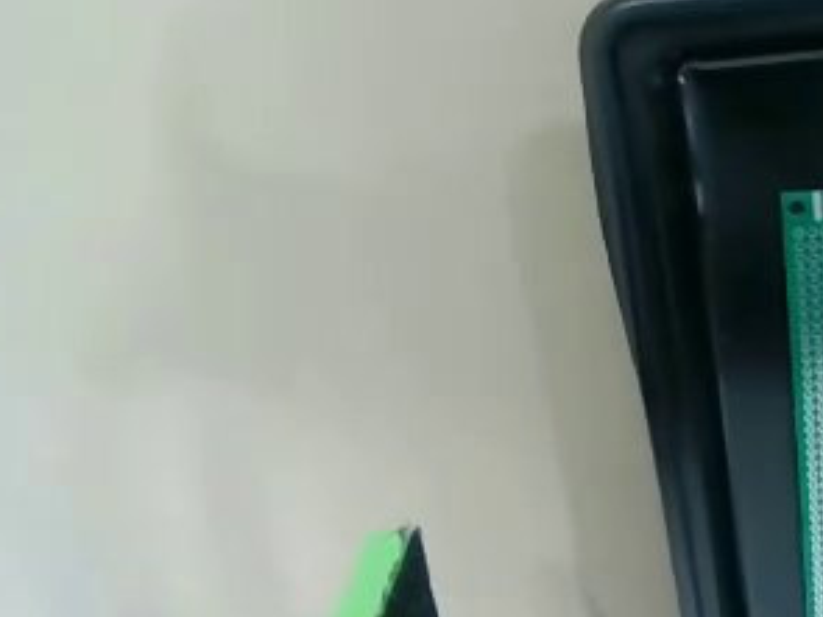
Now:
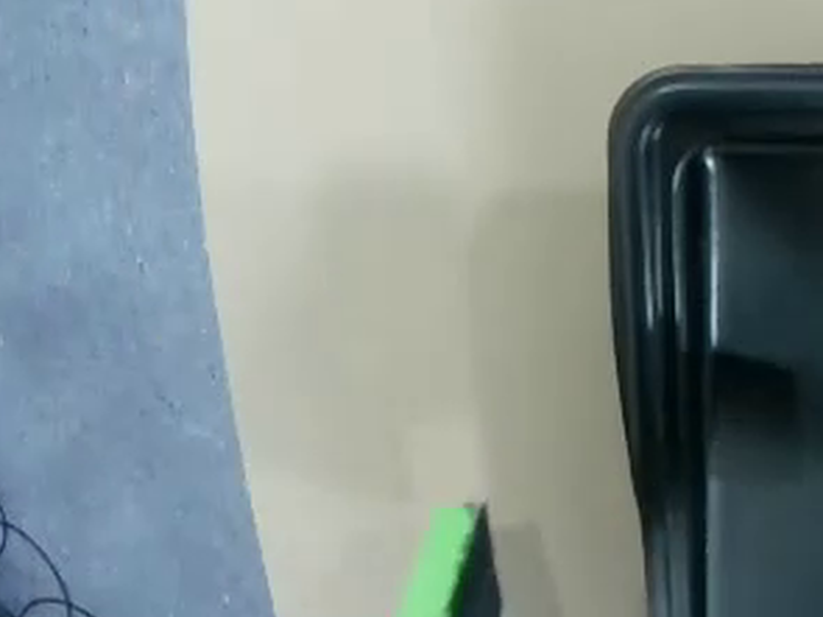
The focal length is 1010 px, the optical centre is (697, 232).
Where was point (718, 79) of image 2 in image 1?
moved
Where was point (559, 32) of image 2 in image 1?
out of view
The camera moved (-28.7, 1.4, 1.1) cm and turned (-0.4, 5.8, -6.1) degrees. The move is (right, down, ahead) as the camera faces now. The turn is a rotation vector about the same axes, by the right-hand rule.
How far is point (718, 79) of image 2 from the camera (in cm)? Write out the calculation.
Same point in image 1: it moved, so can't triangulate
Depth by eye: about 12.7 cm
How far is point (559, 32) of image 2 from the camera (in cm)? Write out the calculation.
Same point in image 1: out of view, so can't triangulate
Depth by eye: about 15.4 cm
